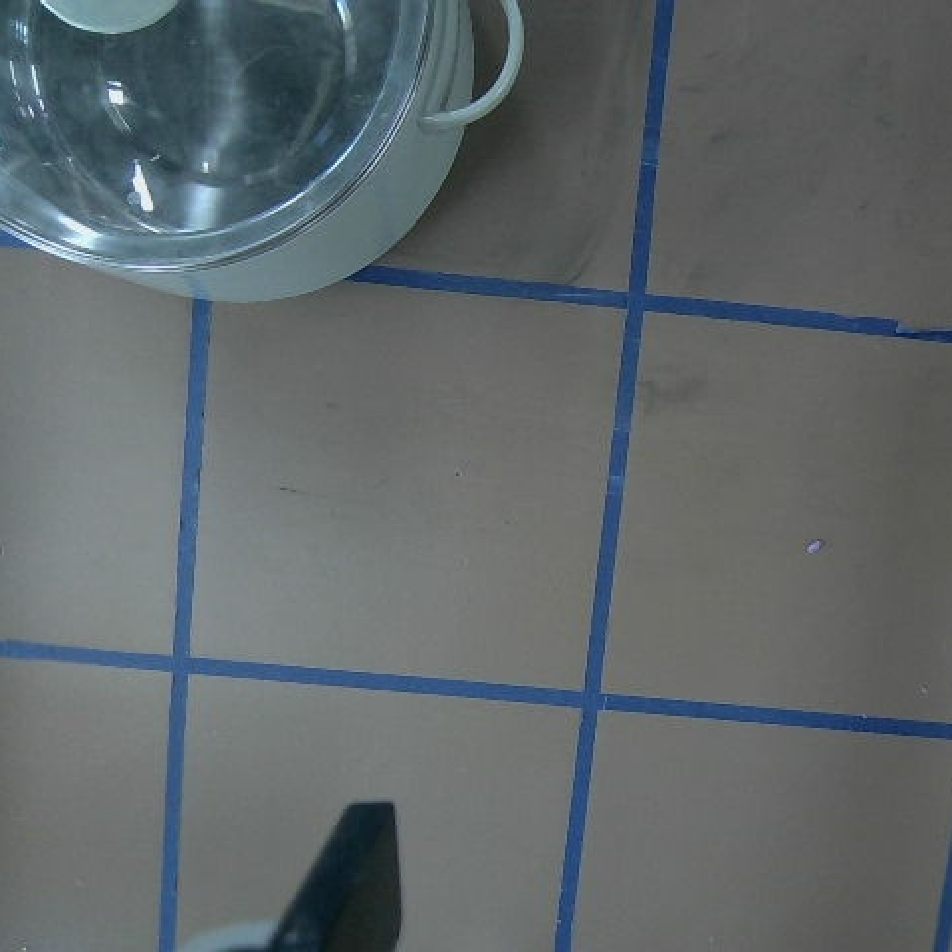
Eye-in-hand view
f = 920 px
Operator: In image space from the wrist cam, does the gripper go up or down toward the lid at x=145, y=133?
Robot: up
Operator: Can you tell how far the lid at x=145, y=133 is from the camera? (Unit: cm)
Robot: about 45.9 cm
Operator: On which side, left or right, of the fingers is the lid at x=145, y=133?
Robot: left
